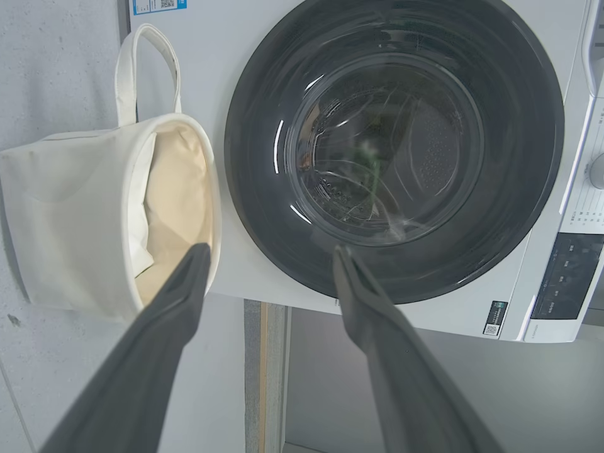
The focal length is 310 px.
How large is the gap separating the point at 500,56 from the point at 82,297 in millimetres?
630

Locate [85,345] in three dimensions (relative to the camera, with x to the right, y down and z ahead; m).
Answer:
(-0.441, 0.243, 0.593)

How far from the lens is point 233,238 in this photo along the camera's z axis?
1.904ft

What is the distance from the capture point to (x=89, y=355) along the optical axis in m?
0.608

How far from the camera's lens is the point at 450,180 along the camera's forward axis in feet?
1.600

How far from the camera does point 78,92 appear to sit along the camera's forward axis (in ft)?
1.603

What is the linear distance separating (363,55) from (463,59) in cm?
13.9

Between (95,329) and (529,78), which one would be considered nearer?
(529,78)

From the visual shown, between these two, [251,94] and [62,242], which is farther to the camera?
[251,94]

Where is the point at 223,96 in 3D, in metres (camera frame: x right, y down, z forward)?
(-0.134, -0.221, 0.509)

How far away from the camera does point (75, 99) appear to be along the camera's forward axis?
485 millimetres

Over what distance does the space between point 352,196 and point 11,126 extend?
1.720 ft

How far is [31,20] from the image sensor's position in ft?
1.305

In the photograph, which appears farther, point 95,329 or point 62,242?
point 95,329

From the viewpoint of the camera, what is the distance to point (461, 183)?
48.1 centimetres

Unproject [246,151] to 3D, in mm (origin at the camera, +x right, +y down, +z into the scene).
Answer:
(-90, -119, 487)

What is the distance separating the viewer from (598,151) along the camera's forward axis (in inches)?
18.19

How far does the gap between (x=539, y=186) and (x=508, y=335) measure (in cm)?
28.9

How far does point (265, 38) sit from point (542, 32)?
383mm

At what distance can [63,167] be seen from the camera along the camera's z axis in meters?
0.307

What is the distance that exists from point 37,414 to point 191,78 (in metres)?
0.645
